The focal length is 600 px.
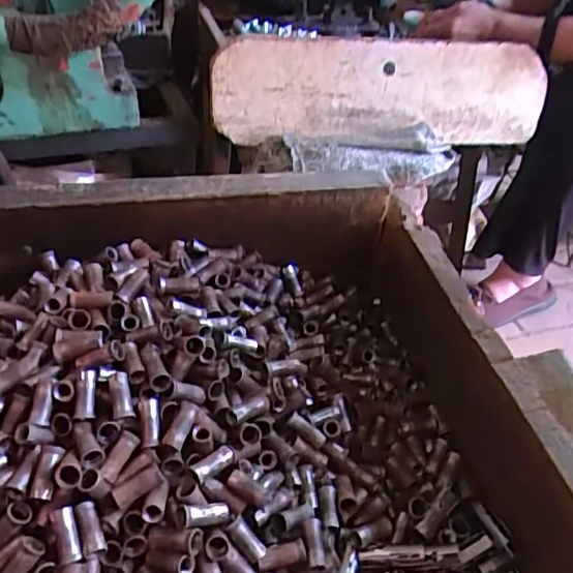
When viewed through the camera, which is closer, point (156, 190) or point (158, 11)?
point (156, 190)

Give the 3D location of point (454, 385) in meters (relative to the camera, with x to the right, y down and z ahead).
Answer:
(0.111, 0.065, 0.397)

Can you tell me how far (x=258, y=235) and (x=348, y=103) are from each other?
474 millimetres

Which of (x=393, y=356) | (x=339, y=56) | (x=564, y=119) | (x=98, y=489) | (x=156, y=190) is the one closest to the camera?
(x=98, y=489)

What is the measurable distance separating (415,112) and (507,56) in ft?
0.493

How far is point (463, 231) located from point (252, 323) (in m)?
0.923

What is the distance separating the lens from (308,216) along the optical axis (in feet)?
1.477

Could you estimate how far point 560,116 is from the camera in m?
1.015

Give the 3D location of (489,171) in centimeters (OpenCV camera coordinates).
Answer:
(41.9, -23.8, 124.2)

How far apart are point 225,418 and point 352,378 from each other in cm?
12.1

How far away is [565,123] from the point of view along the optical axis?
101.4 cm

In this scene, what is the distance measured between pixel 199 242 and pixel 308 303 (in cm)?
9.5

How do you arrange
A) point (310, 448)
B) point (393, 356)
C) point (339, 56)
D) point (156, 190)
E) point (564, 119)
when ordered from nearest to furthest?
point (310, 448) < point (156, 190) < point (393, 356) < point (339, 56) < point (564, 119)

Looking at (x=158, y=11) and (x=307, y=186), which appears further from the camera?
(x=158, y=11)

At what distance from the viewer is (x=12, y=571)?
10.79 inches

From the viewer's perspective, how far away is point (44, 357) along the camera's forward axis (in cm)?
32.7

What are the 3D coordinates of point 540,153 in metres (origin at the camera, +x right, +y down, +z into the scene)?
(0.440, -0.230, 1.043)

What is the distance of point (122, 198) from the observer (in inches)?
16.04

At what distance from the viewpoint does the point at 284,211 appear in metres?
0.441

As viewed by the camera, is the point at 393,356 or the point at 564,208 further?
the point at 564,208

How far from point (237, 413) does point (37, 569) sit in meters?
0.120

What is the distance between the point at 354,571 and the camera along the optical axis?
0.329m

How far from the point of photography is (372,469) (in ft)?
1.233
